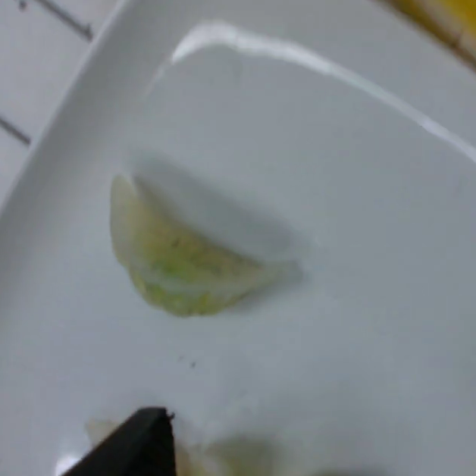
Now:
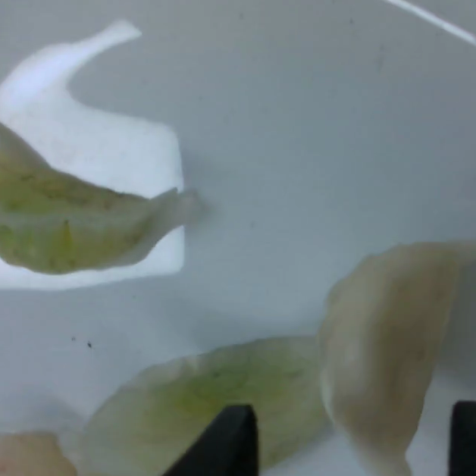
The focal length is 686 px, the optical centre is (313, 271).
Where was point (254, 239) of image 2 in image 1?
[333, 302]
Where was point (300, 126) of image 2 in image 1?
[384, 223]
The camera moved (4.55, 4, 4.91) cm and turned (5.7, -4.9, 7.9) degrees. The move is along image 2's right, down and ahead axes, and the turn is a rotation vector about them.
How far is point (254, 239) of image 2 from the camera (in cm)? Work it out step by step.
Same point in image 1: (333, 302)
Lens distortion: small
Corrected for the turn = (333, 302) rotated by (-5.7, 4.9, -7.9) degrees = (401, 364)
Shift in x = 401 - 254 = 147 px
Pixels from centre = 401 - 313 = 88 px
Depth = (focal length · move right - pixels from centre · move ahead) / shift = (686 · 4.55 - 88 · 4.91) / 147 = (3121.3 - 432.08) / 147 = 2689.22 / 147 = 18.3 cm
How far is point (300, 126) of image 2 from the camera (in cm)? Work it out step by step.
Same point in image 1: (384, 223)
Lens distortion: small
Corrected for the turn = (384, 223) rotated by (-5.7, 4.9, -7.9) degrees = (441, 278)
Shift in y = 278 - 126 = 152 px
Pixels from centre = 278 - 271 = 7 px
Depth = (focal length · move down - pixels from centre · move ahead) / shift = (686 · 4 - 7 · 4.91) / 152 = (2744 - 34.37) / 152 = 2709.63 / 152 = 17.8 cm
